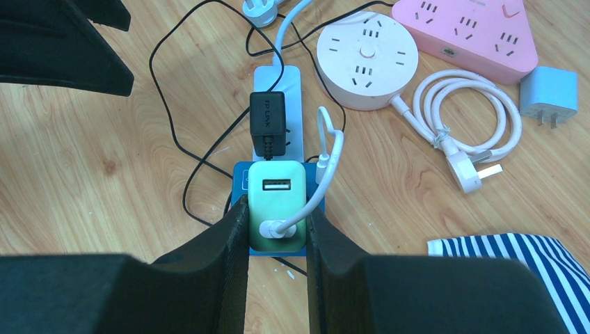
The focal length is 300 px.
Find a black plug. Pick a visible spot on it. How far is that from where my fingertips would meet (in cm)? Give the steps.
Where the fingertips would meet: at (280, 204), depth ≈ 14.9 cm
Black plug: at (267, 101), depth ≈ 21.9 cm
Ahead = object depth − fingertip depth = 21.9 − 14.9 = 7.0 cm
Right of the fingertips ≈ -1.2 cm
Down from the fingertips ≈ -6.6 cm
Total distance = √(ahead² + right² + down²) = √(7.0² + (-1.2)² + (-6.6)²) = 9.7 cm
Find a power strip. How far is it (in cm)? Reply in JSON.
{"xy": [474, 33], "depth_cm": 29.8}
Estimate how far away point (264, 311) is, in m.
0.248
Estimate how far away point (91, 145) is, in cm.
29.2
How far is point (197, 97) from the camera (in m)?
0.309
